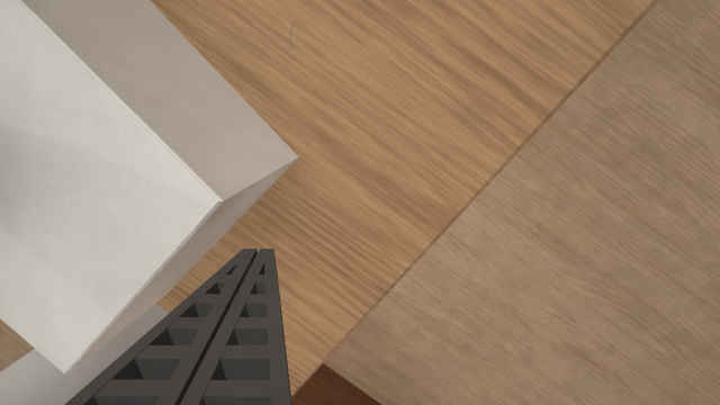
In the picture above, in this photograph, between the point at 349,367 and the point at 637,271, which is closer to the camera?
the point at 637,271

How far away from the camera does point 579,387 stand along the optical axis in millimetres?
1004

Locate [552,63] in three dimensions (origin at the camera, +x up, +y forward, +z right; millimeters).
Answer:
(46, 113, 64)

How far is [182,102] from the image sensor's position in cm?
10.8

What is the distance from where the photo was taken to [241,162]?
0.362ft

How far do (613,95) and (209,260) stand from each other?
0.88m

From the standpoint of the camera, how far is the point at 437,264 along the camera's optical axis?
96.7cm

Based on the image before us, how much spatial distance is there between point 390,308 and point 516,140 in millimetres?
992

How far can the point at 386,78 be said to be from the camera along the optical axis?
0.413 ft

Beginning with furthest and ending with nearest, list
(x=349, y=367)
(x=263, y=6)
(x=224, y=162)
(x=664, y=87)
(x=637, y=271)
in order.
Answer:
(x=349, y=367) > (x=637, y=271) > (x=664, y=87) > (x=263, y=6) > (x=224, y=162)

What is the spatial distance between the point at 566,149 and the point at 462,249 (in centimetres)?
34.9

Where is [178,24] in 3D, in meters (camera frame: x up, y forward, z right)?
(0.070, 0.136, -0.072)

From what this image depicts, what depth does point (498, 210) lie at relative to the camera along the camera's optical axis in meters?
0.88

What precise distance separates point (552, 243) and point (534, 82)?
0.89 meters

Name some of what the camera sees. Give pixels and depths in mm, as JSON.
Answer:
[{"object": "box", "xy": [113, 167], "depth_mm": 96}]

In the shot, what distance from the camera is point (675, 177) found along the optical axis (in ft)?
2.52

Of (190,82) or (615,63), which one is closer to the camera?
(190,82)

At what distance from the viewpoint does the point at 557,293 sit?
0.92 meters
